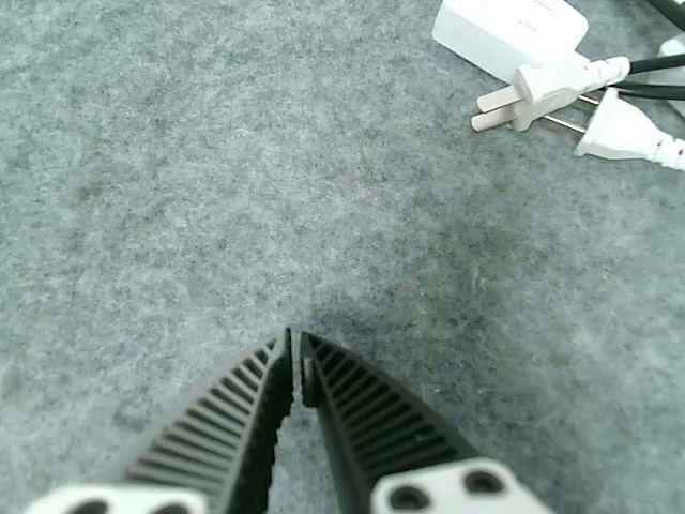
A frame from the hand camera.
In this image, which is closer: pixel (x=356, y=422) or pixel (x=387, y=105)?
pixel (x=356, y=422)
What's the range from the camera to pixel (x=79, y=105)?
173 mm
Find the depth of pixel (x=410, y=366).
158 mm
